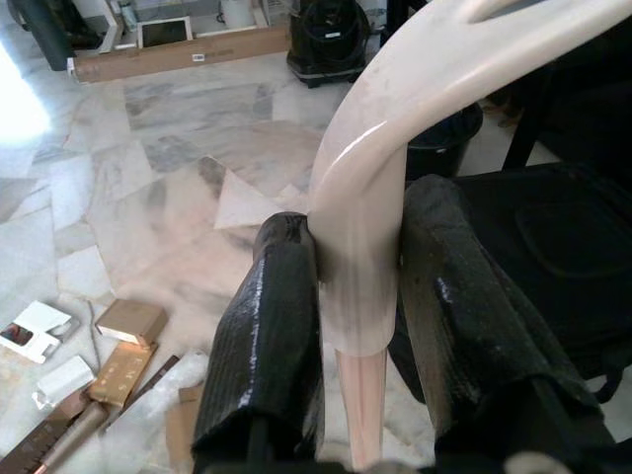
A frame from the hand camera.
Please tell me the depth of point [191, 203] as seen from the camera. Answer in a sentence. From where the picture was taken, point [191, 203] is about 117.8 centimeters away.
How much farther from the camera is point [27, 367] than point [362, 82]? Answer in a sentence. Point [27, 367] is farther from the camera than point [362, 82] by 79.2 centimeters.
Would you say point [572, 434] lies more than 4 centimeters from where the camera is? Yes.
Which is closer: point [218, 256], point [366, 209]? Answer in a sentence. Depth-wise, of point [218, 256] and point [366, 209], the nearer is point [366, 209].
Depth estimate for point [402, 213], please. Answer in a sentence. Point [402, 213] appears at a camera distance of 8.5 centimeters.
